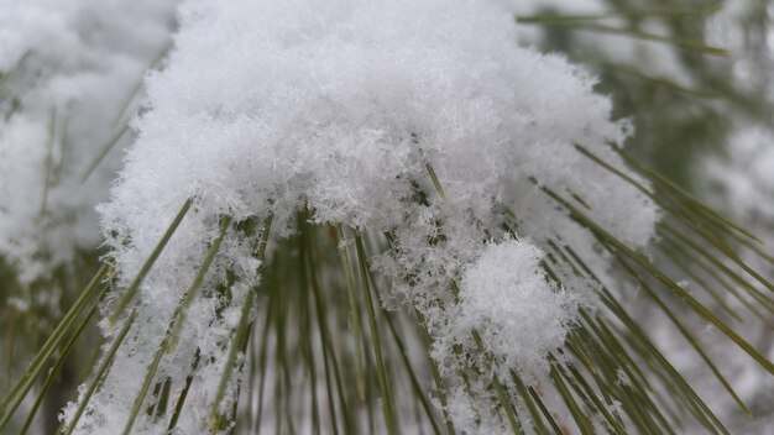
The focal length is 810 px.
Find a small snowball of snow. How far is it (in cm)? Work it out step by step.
Pixel: (516, 305)
Edges: (486, 246), (544, 365)
Apparent size = √((544 − 486)² + (365 − 246)²) = 132 px
True size ≈ 2.4 cm
Depth = focal length × true size ÷ apparent size = 810 × 2.4 ÷ 132 = 14.7 cm
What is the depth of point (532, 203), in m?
0.184
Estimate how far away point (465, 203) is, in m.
0.160
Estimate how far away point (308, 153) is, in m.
0.153
